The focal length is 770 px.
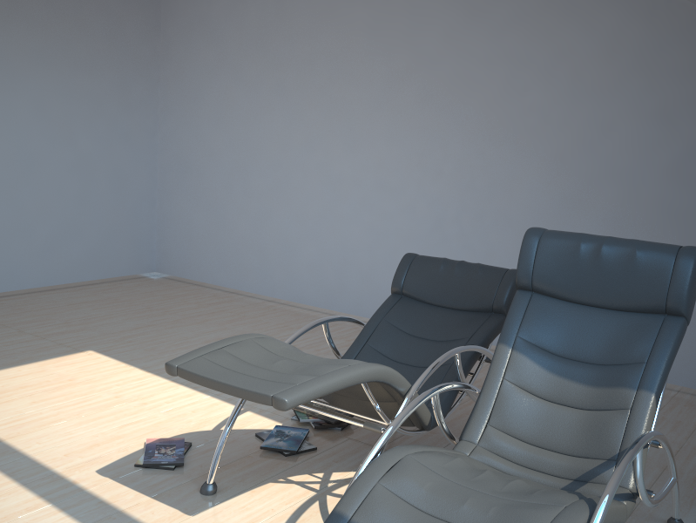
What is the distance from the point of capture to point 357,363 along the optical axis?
122 inches

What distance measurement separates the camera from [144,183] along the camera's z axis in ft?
26.5

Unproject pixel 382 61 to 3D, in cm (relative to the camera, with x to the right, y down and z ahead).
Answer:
(29, -168, 650)

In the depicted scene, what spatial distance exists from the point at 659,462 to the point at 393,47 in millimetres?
3898

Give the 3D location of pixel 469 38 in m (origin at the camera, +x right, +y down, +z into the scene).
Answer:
(0.95, -1.74, 6.03)

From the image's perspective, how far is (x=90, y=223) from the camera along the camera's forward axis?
24.9 feet

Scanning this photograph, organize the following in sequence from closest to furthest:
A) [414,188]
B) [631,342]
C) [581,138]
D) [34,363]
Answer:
[631,342]
[34,363]
[581,138]
[414,188]

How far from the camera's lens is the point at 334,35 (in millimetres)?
6758

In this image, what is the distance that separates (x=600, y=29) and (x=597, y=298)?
2.96m

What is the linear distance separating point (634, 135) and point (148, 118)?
4.88 meters

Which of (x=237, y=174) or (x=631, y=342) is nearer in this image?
(x=631, y=342)

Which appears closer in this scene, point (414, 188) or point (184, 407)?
point (184, 407)

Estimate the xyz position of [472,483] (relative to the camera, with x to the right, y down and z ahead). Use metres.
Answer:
(0.40, 0.72, 2.51)

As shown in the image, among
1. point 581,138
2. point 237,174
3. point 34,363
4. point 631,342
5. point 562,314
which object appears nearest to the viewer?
point 631,342

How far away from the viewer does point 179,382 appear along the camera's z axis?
491cm

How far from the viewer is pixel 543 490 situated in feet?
8.19

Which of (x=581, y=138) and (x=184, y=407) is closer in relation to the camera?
(x=184, y=407)

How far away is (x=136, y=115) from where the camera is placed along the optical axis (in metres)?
7.88

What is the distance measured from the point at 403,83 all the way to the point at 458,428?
3.15m

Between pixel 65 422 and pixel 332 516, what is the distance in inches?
91.0

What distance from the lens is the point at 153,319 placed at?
6.47 meters

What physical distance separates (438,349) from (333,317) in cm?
57

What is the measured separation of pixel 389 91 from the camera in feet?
21.3
